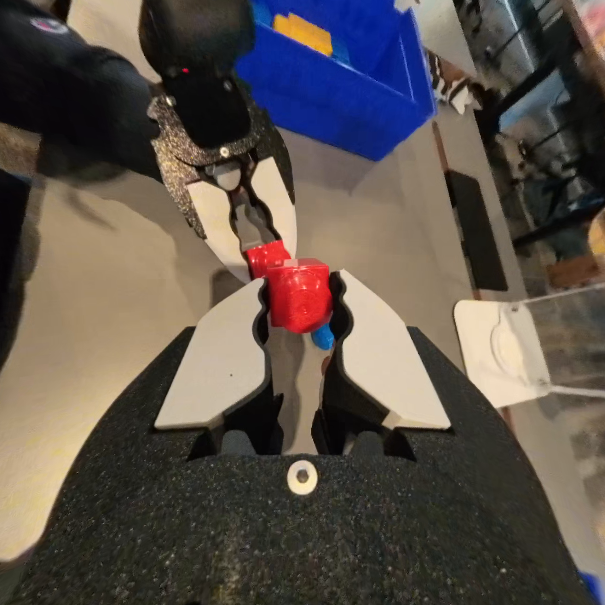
The distance from the camera to the spot at x=263, y=66 is 275 millimetres.
The distance from the camera to the spot at x=237, y=427 is 66 millimetres.
The distance from the camera to the spot at x=551, y=216 is 2279 millimetres.
The distance from the camera to the spot at x=595, y=321 is 2190 millimetres.
The distance from the camera to the spot at x=590, y=47 is 1201 millimetres.
The distance from the camera to the spot at x=91, y=125 is 217 millimetres.
